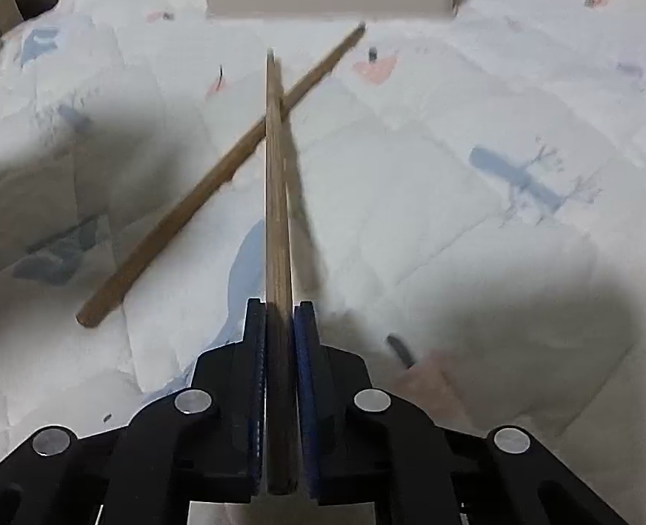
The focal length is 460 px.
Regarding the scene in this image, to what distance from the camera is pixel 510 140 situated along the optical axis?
0.640 ft

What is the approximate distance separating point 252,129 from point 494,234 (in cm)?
12.3

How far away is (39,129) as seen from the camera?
0.801 ft

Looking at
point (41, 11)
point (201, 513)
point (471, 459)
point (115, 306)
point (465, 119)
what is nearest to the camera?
point (471, 459)

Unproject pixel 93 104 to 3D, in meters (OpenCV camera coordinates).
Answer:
(-0.146, -0.099, 0.253)

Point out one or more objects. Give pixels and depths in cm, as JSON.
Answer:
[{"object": "cream quilted cloth", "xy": [535, 112], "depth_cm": 20.5}, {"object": "chopsticks", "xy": [214, 169], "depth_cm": 19.9}]

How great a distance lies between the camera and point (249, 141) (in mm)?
208

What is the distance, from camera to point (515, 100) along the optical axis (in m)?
0.21

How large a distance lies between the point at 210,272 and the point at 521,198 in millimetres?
128

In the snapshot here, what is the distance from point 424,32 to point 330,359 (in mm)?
241

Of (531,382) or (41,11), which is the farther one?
(41,11)

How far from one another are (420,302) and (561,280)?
0.05 meters

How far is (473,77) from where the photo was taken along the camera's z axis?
22.7cm

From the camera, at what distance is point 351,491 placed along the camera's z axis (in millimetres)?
70

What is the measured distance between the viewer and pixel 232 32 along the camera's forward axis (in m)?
0.29

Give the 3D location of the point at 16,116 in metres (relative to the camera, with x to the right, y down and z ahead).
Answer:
(-0.217, -0.099, 0.259)

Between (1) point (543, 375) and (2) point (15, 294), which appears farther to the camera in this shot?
(2) point (15, 294)

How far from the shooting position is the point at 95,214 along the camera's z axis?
0.20m
